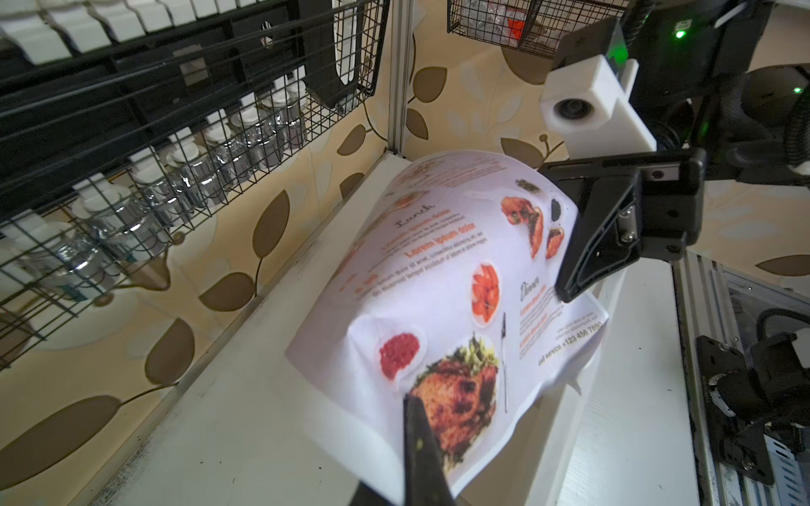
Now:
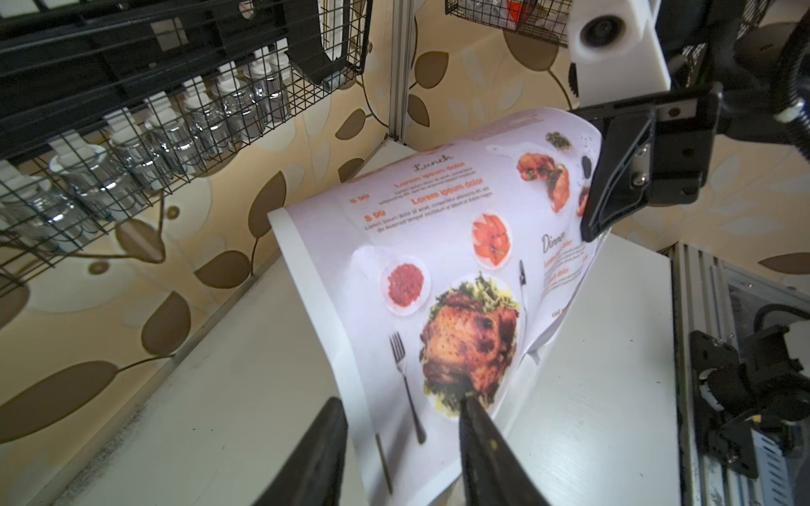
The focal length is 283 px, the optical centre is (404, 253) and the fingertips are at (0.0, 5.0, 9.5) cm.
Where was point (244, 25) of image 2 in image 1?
[264, 54]
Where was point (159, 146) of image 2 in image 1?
[181, 181]
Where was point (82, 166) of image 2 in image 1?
[108, 210]
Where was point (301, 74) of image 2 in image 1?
[317, 100]
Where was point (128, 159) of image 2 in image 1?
[151, 197]
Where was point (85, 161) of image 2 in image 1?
[112, 206]
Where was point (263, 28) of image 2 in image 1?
[283, 57]
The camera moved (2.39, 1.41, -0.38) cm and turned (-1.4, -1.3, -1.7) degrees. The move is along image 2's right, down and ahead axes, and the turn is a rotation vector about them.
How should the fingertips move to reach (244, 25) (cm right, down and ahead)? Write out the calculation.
In image 1: (264, 54)
Lens distortion: small
Without the rotation = (264, 54) rotated by (1.4, 1.3, 1.7) degrees = (276, 42)
Parallax in x = 276 - 244 = 32 px
Pixels from centre = 276 - 404 = -128 px
Depth = (focal length × move right - pixels from centre × move ahead) / parallax = (283 × 2.39 - (-128) × (-0.38)) / 32 = (676.37 - 48.64) / 32 = 627.73 / 32 = 19.6 cm
Right of the camera ≈ -11.2 cm
Down from the camera ≈ -14.8 cm
From the fingertips = (right, down, depth) - fingertips = (-11.2, -14.8, 19.6) - (0.0, 5.0, 9.5) = (-11.2, -19.8, 10.1) cm
Between the fingers? no
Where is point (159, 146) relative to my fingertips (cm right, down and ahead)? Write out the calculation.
In image 1: (181, 181)
Lens distortion: small
Without the rotation = (181, 181) rotated by (1.4, 1.3, 1.7) degrees = (192, 168)
Parallax in x = 192 - 159 = 33 px
Pixels from centre = 192 - 404 = -212 px
Depth = (focal length × move right - pixels from centre × move ahead) / parallax = (283 × 2.39 - (-212) × (-0.38)) / 33 = (676.37 - 80.56) / 33 = 595.81 / 33 = 18.1 cm
Right of the camera ≈ -15.7 cm
Down from the camera ≈ -6.4 cm
From the fingertips = (right, down, depth) - fingertips = (-15.7, -6.4, 18.1) - (0.0, 5.0, 9.5) = (-15.7, -11.4, 8.6) cm
Between the fingers? no
